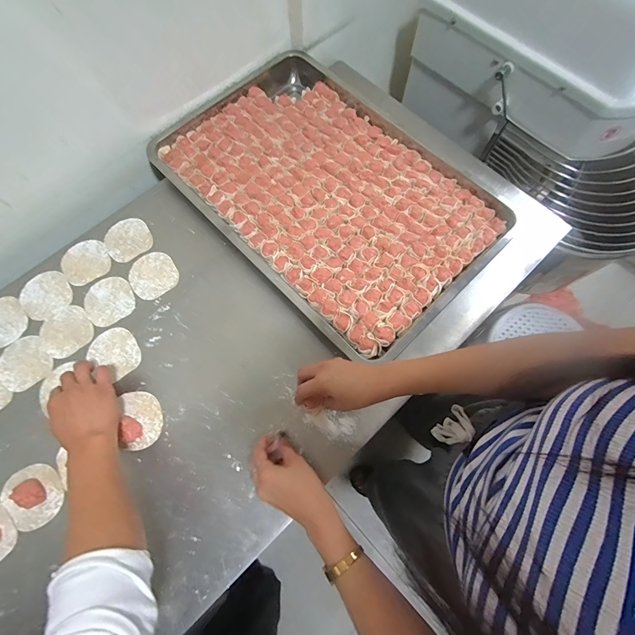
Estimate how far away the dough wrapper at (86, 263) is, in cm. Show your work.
Endpoints: (62, 272), (107, 250)
Actual span: about 9.0 cm
Span in pixels = sqrt((107 - 62)^2 + (272 - 250)^2) = 50 px
Focal length: about 330 px
Distance from the camera = focal length * actual span / span in pixels = 330 * 9.0 / 50 = 59.4 cm
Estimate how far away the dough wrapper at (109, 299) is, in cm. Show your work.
Endpoints: (86, 312), (131, 289)
Actual span: about 8.7 cm
Span in pixels = sqrt((131 - 86)^2 + (312 - 289)^2) = 51 px
Distance from the camera = focal length * actual span / span in pixels = 330 * 8.7 / 51 = 56.3 cm
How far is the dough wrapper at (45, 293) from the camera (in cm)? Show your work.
Endpoints: (23, 309), (67, 281)
Actual span: about 9.1 cm
Span in pixels = sqrt((67 - 23)^2 + (309 - 281)^2) = 52 px
Distance from the camera = focal length * actual span / span in pixels = 330 * 9.1 / 52 = 57.8 cm
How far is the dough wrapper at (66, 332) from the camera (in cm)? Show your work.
Endpoints: (43, 346), (88, 316)
Actual span: about 9.0 cm
Span in pixels = sqrt((88 - 43)^2 + (346 - 316)^2) = 54 px
Distance from the camera = focal length * actual span / span in pixels = 330 * 9.0 / 54 = 55.0 cm
